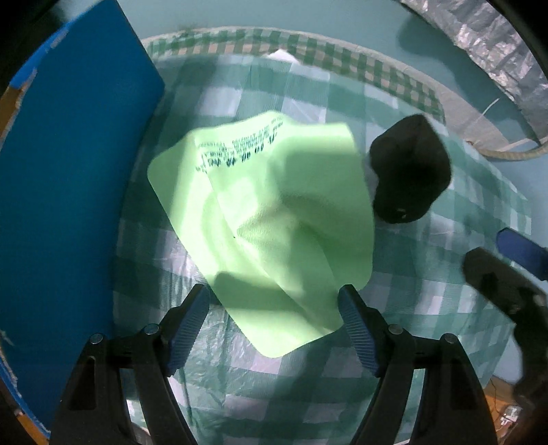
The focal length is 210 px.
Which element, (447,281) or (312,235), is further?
(447,281)

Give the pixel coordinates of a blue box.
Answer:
(75,192)

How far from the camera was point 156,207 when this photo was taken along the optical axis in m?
0.13

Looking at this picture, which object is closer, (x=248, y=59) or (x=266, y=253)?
(x=266, y=253)

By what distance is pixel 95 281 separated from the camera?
4.03 inches

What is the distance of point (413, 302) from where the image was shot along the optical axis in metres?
0.14

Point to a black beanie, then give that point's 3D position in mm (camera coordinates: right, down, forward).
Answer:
(411,175), at (76, -30, 94)

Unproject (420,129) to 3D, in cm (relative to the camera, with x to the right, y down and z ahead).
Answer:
(8.4, -5.8, 8.8)

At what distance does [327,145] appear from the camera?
9.2cm

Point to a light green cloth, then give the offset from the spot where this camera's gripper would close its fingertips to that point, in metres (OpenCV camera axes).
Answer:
[274,219], offset (0.001, -0.040, -0.026)

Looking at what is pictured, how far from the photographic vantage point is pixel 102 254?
110 millimetres

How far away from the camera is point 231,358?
0.13m

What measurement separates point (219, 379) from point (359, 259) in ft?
0.44

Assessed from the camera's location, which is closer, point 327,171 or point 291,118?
point 327,171

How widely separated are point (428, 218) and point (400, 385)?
146 mm

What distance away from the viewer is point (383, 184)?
0.335 ft

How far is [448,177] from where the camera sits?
8.8 cm

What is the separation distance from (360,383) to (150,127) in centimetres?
27.2

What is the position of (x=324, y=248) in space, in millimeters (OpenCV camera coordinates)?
(31, 11, 122)

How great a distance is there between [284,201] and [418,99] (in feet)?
2.52
